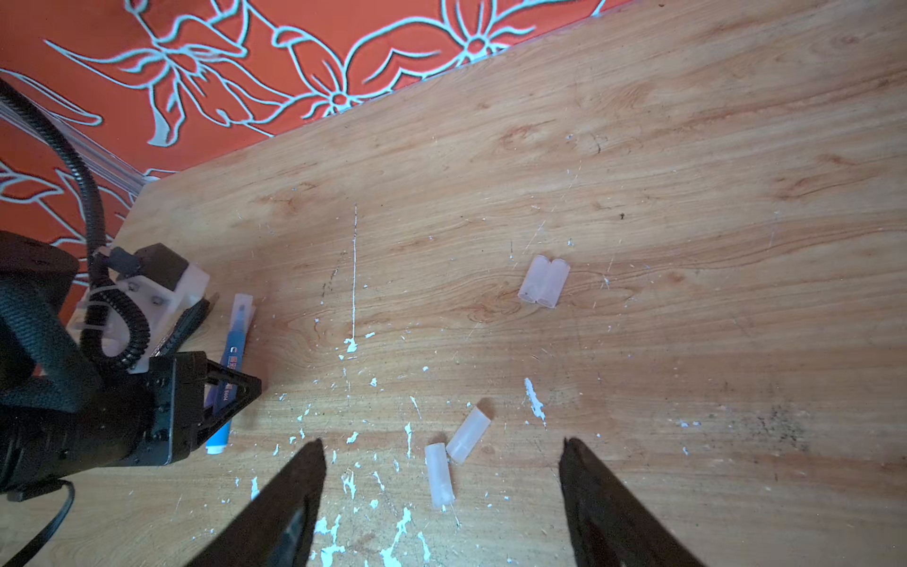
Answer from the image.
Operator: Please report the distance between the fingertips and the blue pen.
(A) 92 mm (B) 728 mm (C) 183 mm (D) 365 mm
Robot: (D)
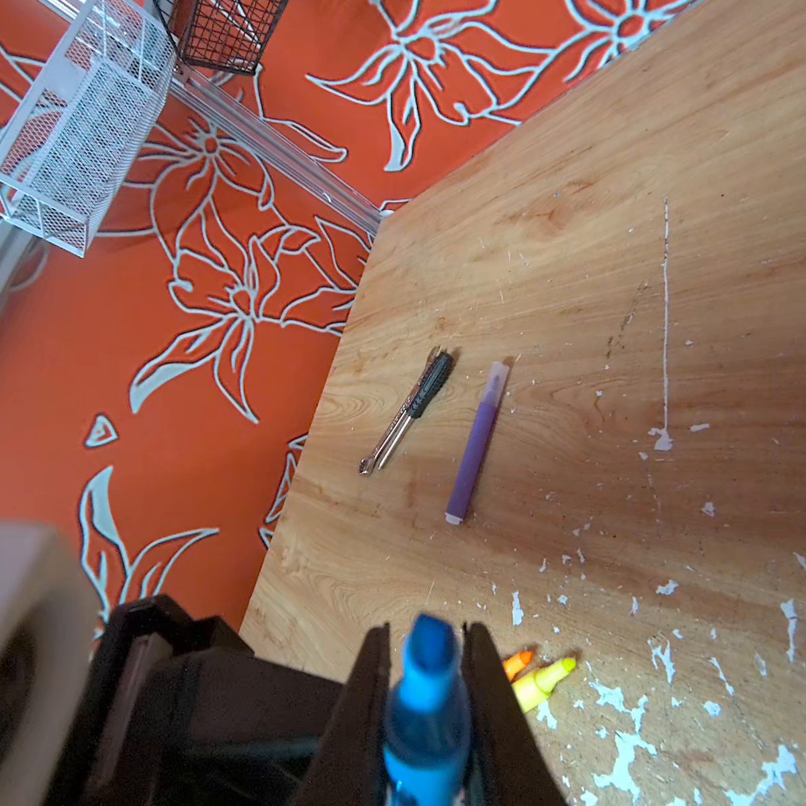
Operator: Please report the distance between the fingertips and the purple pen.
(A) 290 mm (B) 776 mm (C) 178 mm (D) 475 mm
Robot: (A)
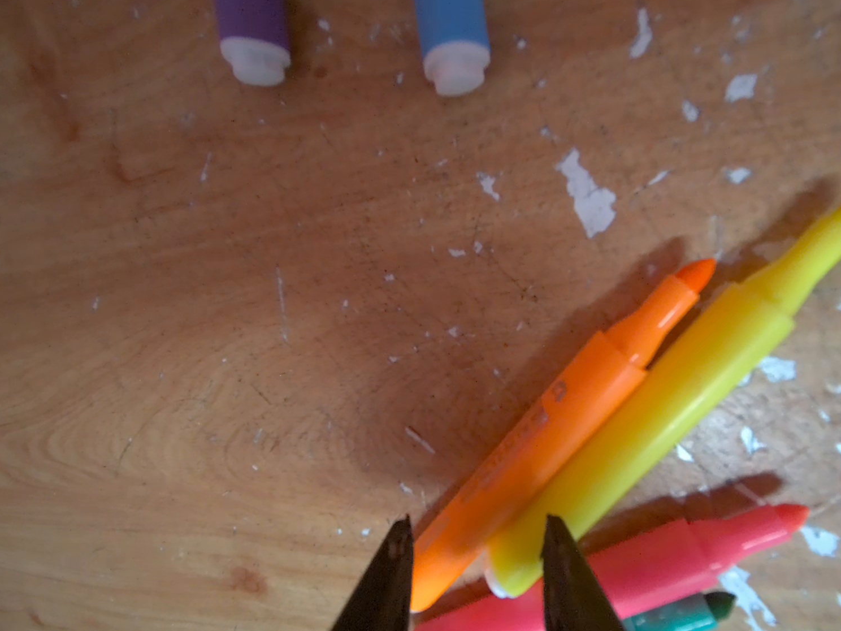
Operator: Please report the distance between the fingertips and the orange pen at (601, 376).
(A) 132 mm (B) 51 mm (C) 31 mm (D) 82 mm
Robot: (B)
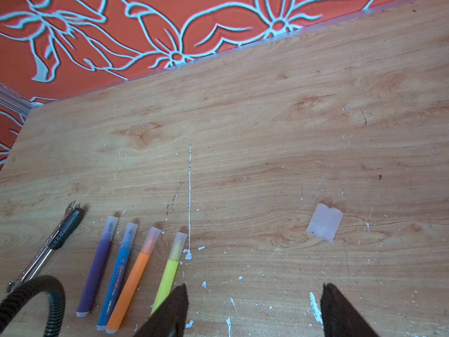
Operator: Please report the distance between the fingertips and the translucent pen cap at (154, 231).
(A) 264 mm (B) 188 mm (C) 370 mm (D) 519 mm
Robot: (A)
